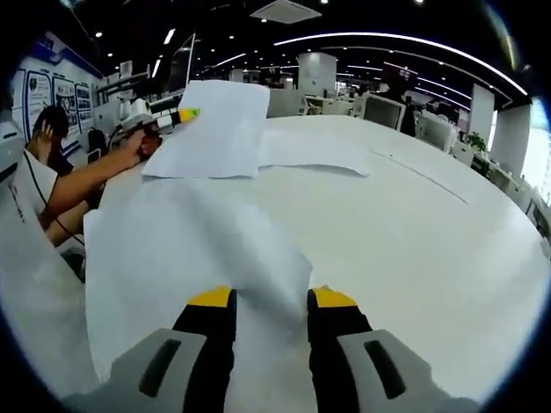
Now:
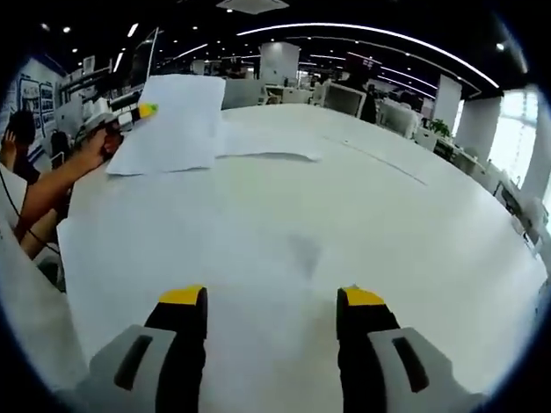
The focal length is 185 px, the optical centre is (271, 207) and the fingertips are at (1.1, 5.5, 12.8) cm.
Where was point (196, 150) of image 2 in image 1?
[238, 158]
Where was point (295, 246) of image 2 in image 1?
[335, 258]
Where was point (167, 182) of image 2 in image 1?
[205, 187]
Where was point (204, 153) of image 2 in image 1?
[246, 161]
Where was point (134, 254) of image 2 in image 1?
[164, 257]
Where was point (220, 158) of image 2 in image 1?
[264, 168]
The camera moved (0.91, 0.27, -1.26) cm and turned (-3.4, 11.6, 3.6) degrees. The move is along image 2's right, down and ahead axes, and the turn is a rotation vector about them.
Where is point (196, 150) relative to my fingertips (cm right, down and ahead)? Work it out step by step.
Match in image 1: (238, 158)
Lens distortion: small
Without the rotation = (238, 158) rotated by (3.4, -11.6, -3.6) degrees = (193, 146)
Disparity in y = 146 - 150 = -4 px, too small to triangulate
Estimated depth: about 29.1 cm
Right of the camera: about -13.0 cm
Down from the camera: about -9.8 cm
Offset = (right, down, depth) - fingertips = (-13.0, -9.8, 29.1) - (1.1, 5.5, 12.8) = (-14.1, -15.3, 16.3) cm
Between the fingers? no
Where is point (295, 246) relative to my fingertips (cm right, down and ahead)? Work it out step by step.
Match in image 1: (335, 258)
Lens distortion: small
Without the rotation = (335, 258) rotated by (3.4, -11.6, -3.6) degrees = (297, 241)
Disparity in y = 241 - 246 = -5 px, too small to triangulate
Estimated depth: about 16.3 cm
Right of the camera = (x - centre x) * depth / focal length = (295 - 271) * 16.3 / 185 = 2.1 cm
Down from the camera = (y - centre y) * depth / focal length = (246 - 207) * 16.3 / 185 = 3.4 cm
Offset = (right, down, depth) - fingertips = (2.1, 3.4, 16.3) - (1.1, 5.5, 12.8) = (1.0, -2.1, 3.5) cm
Between the fingers? no
